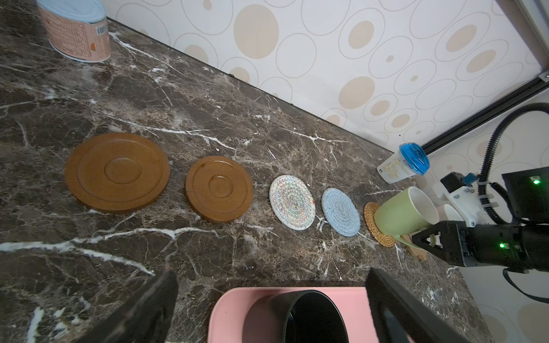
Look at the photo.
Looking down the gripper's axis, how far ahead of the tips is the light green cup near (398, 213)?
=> roughly 10.6 inches
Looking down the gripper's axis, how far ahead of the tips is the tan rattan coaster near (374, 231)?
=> roughly 11.2 inches
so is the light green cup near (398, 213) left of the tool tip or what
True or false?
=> false
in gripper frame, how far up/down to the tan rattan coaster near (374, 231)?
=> down by 9.3 inches
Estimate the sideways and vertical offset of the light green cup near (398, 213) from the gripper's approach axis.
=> right by 10.7 inches, down by 6.9 inches
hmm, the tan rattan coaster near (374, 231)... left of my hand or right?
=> right
